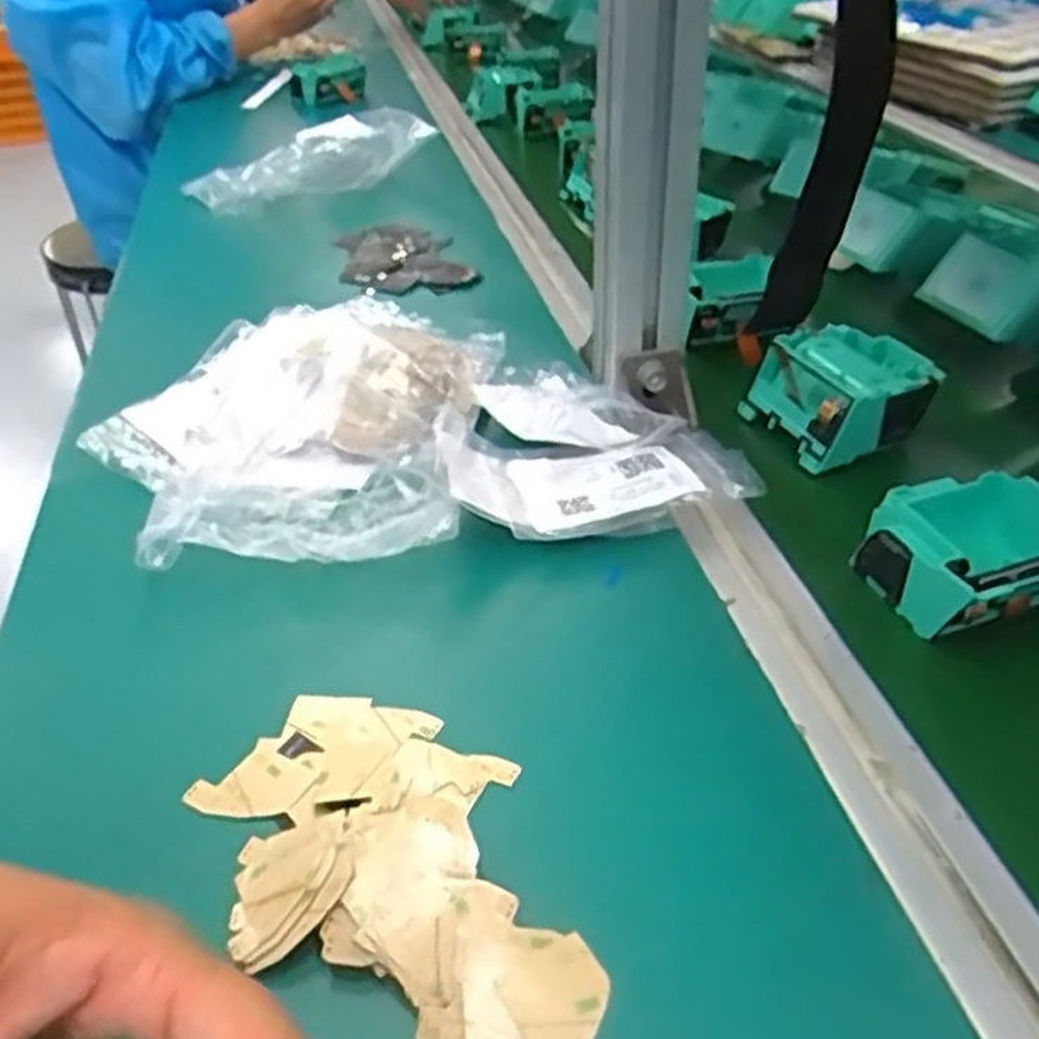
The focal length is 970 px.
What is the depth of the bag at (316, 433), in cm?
52.4
